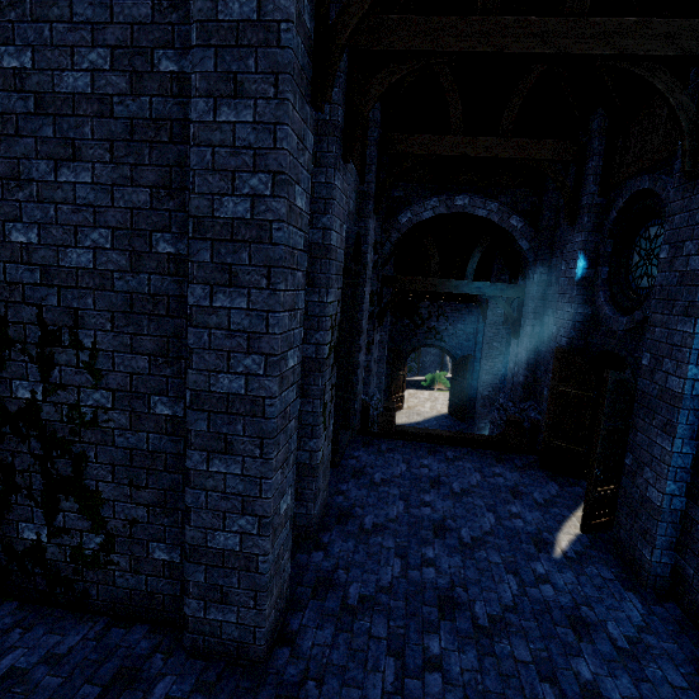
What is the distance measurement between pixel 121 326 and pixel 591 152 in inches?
353

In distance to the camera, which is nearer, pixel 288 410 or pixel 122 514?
pixel 288 410

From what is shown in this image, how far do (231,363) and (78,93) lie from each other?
9.24 ft

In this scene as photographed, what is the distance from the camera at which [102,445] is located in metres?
4.26

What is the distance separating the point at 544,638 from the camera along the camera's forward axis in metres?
4.43

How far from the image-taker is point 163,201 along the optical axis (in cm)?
375

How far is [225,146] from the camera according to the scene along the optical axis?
130 inches

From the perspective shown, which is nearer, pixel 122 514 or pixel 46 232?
pixel 46 232

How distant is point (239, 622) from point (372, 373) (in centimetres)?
914

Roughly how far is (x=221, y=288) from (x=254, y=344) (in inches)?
21.5

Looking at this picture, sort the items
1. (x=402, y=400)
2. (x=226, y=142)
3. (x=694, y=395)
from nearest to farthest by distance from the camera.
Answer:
(x=226, y=142) < (x=694, y=395) < (x=402, y=400)

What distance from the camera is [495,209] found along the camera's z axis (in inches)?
438

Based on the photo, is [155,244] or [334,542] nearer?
[155,244]

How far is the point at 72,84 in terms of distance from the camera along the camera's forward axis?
3.72 m

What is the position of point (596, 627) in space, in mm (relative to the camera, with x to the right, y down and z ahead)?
(2842, 3178, 4598)

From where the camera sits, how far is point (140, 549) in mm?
4376

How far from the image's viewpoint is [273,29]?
122 inches

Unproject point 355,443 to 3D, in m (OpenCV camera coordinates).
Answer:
(0.16, 2.16, 9.47)

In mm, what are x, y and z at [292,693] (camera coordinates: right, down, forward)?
(-505, 3089, 3776)

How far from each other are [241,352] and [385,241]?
9037mm

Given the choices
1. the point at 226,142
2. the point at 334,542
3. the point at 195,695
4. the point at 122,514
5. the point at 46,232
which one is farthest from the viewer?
the point at 334,542

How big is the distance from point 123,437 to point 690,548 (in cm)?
661

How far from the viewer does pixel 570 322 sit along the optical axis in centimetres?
841
